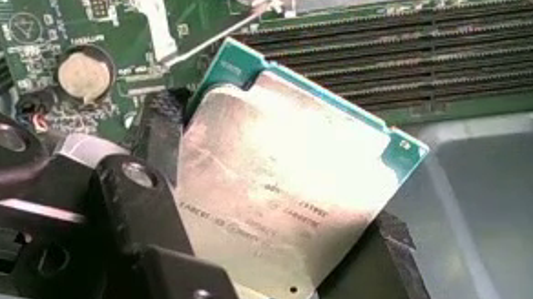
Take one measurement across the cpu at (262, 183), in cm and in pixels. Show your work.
True size ≈ 4.2 cm
Endpoints: (181, 138), (358, 236)
Size in pixels = √((358 − 181)² + (236 − 138)²) = 202 px
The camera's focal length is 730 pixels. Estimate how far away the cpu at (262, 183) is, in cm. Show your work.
Depth = focal length × true size ÷ size in pixels = 730 × 4.2 ÷ 202 = 15.2 cm
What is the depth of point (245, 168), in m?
0.14
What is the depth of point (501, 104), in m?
0.29
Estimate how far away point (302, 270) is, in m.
0.15
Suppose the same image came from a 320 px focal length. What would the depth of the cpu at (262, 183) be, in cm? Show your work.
Depth = focal length × true size ÷ size in pixels = 320 × 4.2 ÷ 202 = 6.7 cm
